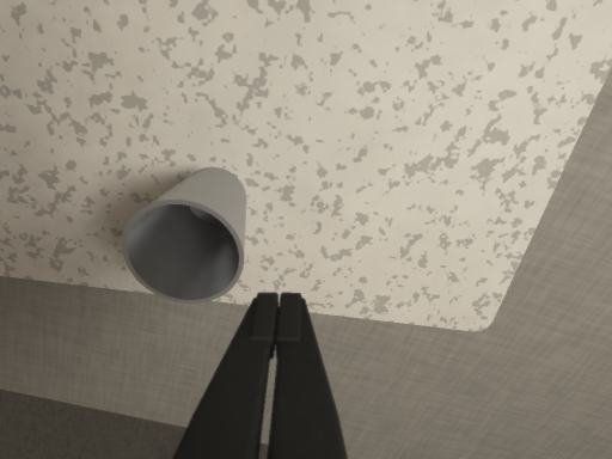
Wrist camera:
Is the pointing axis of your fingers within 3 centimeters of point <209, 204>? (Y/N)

N

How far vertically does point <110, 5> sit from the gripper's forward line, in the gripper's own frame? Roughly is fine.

up by 9 centimeters

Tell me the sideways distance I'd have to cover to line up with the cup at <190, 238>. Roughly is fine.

left by 8 centimeters

